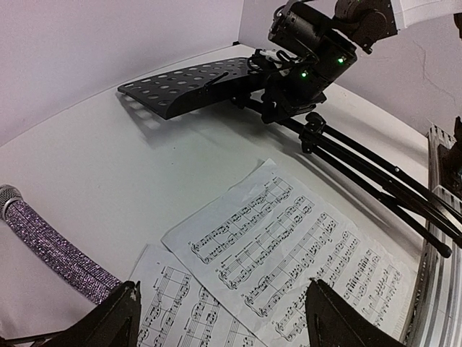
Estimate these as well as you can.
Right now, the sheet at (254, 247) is 0.203 m from the gripper tips.
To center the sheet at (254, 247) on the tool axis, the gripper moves 0.037 m to the right and 0.122 m down.
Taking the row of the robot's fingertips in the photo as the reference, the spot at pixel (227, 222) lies above it.
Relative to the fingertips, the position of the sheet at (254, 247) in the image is higher.
